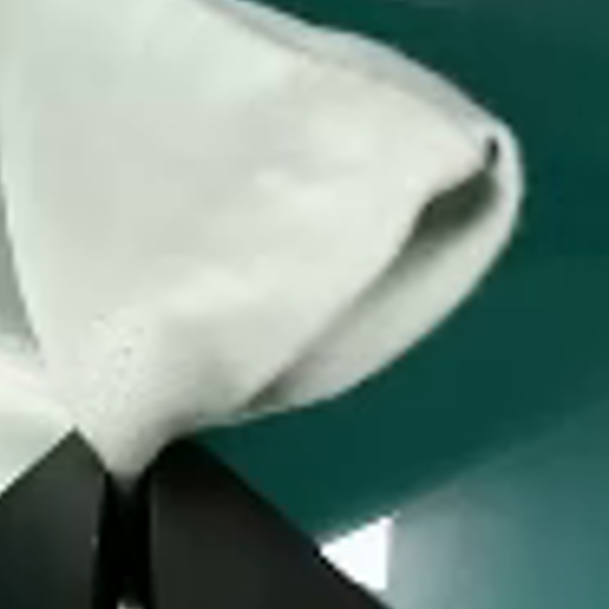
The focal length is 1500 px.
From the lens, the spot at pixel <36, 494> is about 5.5 in away.
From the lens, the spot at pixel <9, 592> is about 4.7 in away.
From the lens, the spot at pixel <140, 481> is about 5.8 in away.
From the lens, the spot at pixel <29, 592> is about 4.7 in away.
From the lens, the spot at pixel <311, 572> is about 4.9 in away.
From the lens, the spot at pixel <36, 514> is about 5.3 in away.
